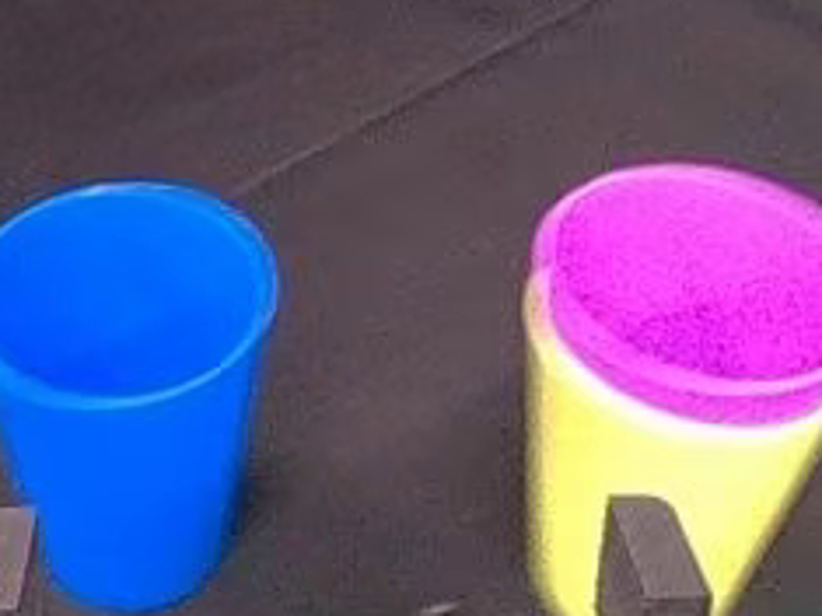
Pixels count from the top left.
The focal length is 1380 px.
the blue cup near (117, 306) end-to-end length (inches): 4
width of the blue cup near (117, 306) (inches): 2
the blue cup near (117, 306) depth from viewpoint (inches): 13
